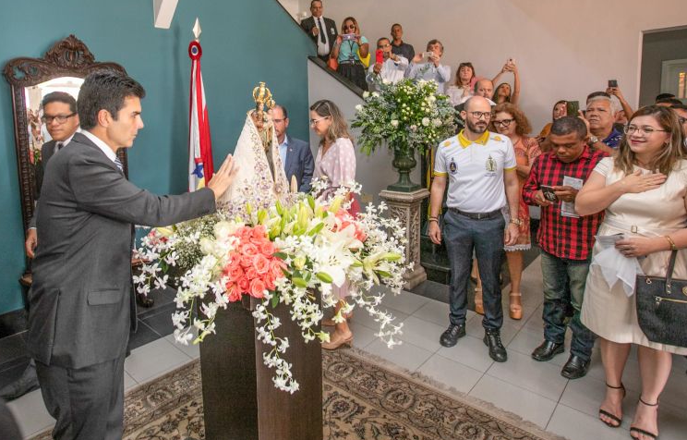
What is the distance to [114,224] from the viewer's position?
156cm

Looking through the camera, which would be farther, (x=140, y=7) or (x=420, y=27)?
(x=420, y=27)

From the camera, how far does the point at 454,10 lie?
685 centimetres

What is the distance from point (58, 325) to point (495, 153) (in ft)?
8.16

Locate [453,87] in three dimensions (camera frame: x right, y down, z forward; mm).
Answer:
(1458, -1750, 5765)

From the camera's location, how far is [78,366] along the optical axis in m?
1.52

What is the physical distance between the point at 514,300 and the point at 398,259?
2.48m

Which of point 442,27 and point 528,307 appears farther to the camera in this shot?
point 442,27

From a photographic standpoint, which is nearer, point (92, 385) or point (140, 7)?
point (92, 385)

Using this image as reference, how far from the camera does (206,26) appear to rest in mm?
4508

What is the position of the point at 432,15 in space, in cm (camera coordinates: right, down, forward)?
(145, -332, 707)

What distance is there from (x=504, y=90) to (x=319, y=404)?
5261mm

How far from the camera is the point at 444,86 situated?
6.16 meters

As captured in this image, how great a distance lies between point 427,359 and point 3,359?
2.93 m

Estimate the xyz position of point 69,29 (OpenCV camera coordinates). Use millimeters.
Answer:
(-2186, -1525, 3532)

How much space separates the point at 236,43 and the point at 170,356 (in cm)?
334

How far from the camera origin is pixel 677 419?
90.7 inches

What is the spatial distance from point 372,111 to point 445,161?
133 centimetres

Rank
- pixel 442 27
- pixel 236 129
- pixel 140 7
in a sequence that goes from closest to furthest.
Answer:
pixel 140 7
pixel 236 129
pixel 442 27

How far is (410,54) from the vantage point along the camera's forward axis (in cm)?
653

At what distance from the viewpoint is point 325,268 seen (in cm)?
134

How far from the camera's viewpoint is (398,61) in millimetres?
5768

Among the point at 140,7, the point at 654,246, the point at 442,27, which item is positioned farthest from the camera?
the point at 442,27
